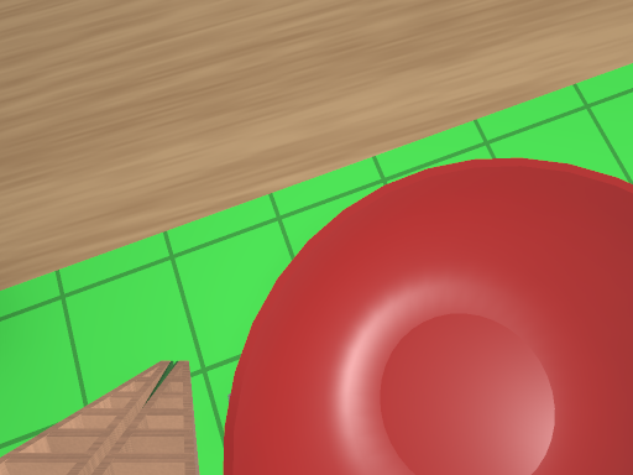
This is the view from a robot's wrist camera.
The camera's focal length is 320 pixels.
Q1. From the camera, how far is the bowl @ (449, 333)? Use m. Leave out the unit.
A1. 0.145

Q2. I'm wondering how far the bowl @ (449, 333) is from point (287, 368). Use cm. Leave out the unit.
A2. 7.5

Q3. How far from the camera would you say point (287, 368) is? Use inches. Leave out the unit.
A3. 4.8

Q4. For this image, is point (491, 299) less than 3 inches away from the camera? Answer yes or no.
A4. no

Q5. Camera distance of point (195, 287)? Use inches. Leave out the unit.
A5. 6.1

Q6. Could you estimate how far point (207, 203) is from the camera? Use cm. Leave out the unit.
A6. 16.4

